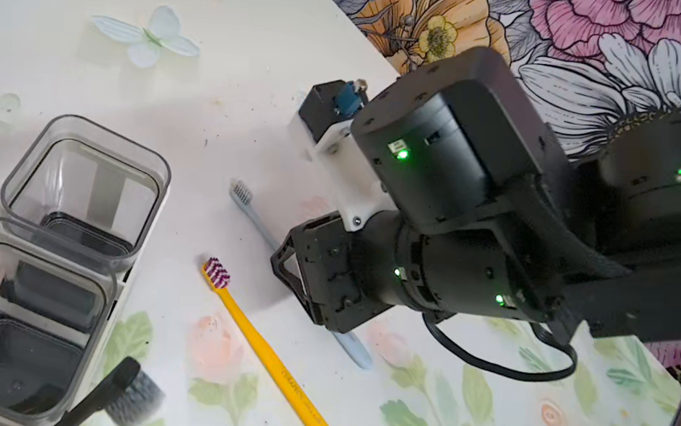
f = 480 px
Depth of the surface at 56,122 from the viewer?
A: 5.5 inches
B: 9.6 inches
C: 3.1 inches
D: 1.8 inches
B
Measure how far the surface at 101,194 and the surface at 285,23 are from each other.
A: 16.9 inches
B: 7.8 inches
A
Given the surface at 126,127 and the surface at 39,263, return the one closer to the camera.
A: the surface at 126,127
B: the surface at 39,263
B
What's the distance from my viewpoint to the surface at 554,207?
A: 52.6 inches
B: 29.3 inches
C: 16.3 inches
D: 9.1 inches
D
Depth-wise, which is further back, the surface at 518,127 or the surface at 285,23?
A: the surface at 518,127
B: the surface at 285,23
B
